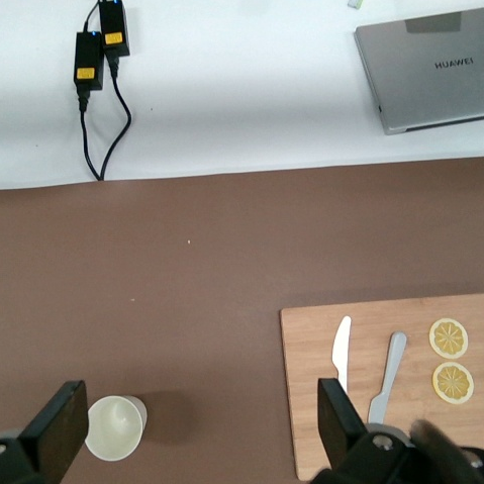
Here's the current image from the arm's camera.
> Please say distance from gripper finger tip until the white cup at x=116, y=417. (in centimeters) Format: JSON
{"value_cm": 44.7}
